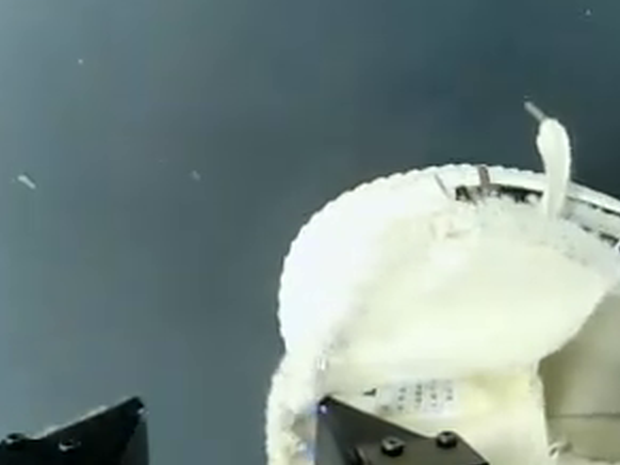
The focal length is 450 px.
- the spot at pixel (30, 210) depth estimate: 0.218 meters.
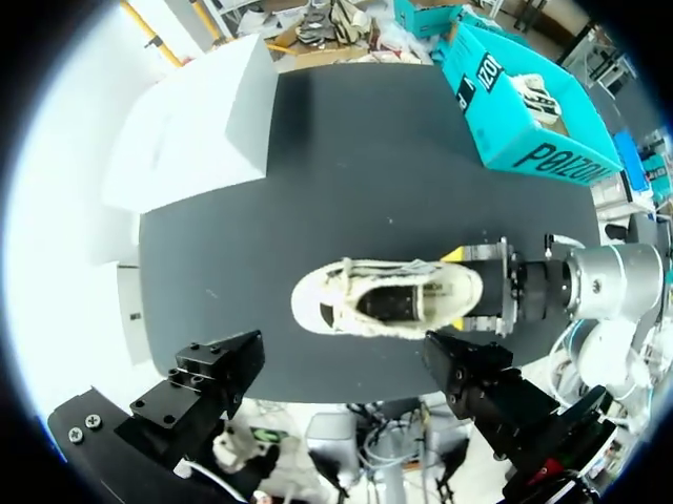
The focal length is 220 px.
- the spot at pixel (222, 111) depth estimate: 0.205 meters.
